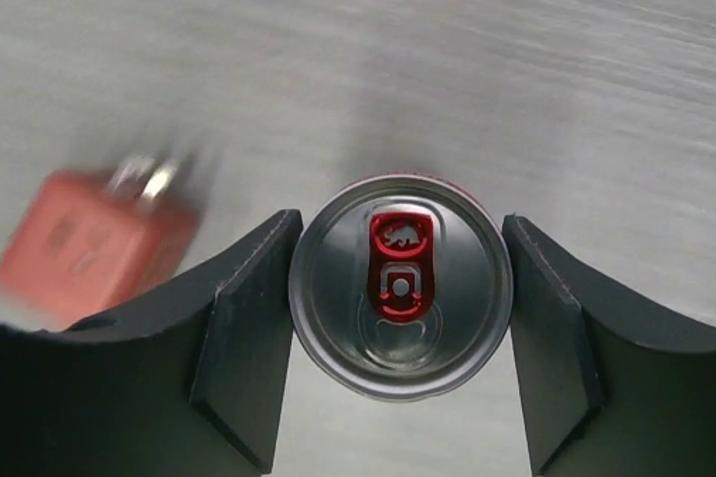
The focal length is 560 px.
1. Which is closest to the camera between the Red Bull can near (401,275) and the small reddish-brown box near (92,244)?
Red Bull can
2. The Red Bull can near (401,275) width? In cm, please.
5.0
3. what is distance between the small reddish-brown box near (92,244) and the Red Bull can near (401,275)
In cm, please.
17.5
